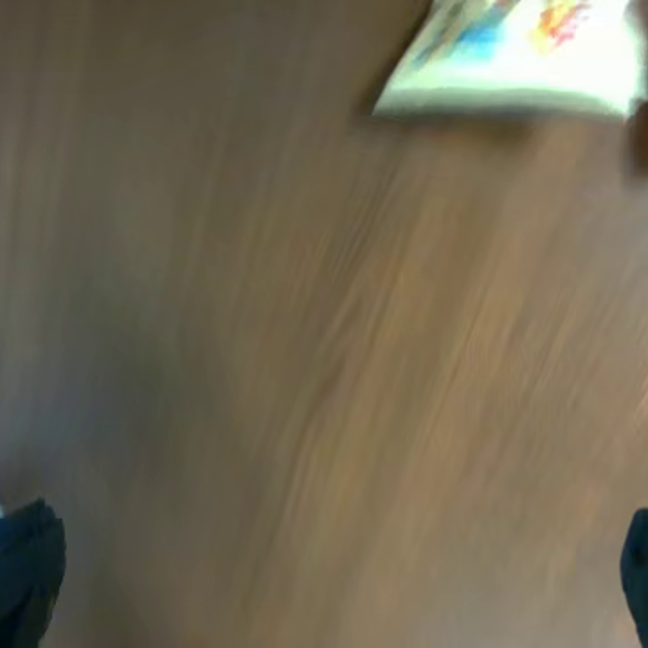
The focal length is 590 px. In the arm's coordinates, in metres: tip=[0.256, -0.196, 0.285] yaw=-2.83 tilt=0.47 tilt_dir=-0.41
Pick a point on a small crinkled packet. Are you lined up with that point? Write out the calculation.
Small crinkled packet: at (508, 54)
Where the gripper would land: (509, 328)
Offset right in the picture ≈ 0.001 m
Offset up in the picture ≈ 0.143 m
Picture right, in the arm's axes = (cos(yaw), sin(yaw)) = (cos(-2.83), sin(-2.83)) = (-0.952, -0.307)
Picture up, in the arm's axes = (-sin(yaw), cos(yaw)) = (0.307, -0.952)
Move = offset right × picture right + offset up × picture up = 0.001 × (-0.952, -0.307) + 0.143 × (0.307, -0.952) = (0.043, -0.136) m
Target = tip + move = (0.256, -0.196) + (0.043, -0.136) = (0.299, -0.332) m
Length of the move = √(0.043² + (-0.136)²) = 0.143 m
Lined up (within 0.02 m)? 0.143 ≥ 0.02, so no
